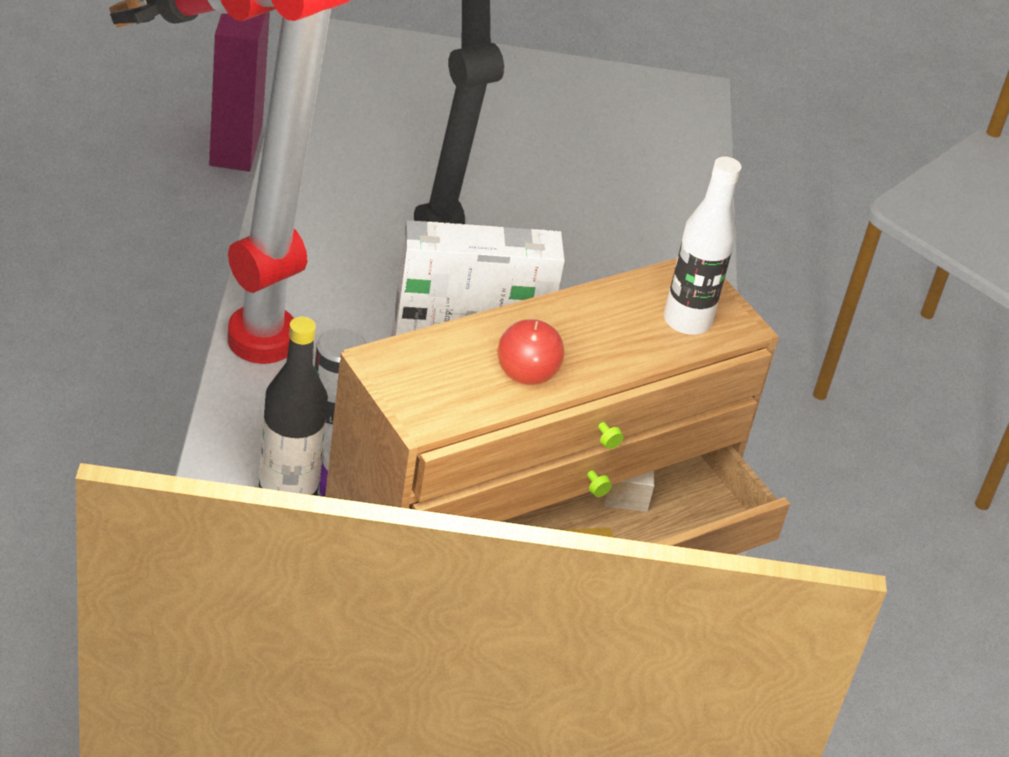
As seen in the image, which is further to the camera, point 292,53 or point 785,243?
point 785,243

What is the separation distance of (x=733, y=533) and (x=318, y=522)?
0.725 metres

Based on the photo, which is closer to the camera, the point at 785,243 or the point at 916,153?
the point at 785,243

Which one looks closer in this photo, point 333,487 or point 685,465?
point 333,487

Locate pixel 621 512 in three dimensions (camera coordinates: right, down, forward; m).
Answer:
(0.146, 0.167, 2.509)

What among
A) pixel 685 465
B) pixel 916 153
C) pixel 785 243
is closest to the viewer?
pixel 685 465

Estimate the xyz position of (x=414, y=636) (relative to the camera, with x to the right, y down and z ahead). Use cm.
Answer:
(-8.8, 25.4, 198.4)

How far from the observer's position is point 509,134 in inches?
126.97

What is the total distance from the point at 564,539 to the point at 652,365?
509mm

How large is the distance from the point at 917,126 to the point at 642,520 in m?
2.395

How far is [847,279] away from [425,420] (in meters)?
2.118

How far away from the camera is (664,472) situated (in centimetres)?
257.2

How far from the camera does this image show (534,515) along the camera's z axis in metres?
2.486

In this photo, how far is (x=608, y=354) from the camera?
7.747 ft

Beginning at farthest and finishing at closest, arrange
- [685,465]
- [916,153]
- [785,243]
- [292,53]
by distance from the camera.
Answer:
[916,153]
[785,243]
[685,465]
[292,53]

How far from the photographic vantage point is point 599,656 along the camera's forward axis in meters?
1.987

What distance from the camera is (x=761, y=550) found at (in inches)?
140.90

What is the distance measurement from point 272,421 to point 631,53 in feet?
8.096

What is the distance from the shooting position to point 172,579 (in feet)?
6.399

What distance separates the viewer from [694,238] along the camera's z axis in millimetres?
2320

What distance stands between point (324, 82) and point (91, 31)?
139.5cm

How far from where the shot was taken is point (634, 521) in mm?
2500

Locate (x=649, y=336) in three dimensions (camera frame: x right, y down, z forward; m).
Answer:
(0.173, -0.051, 2.396)
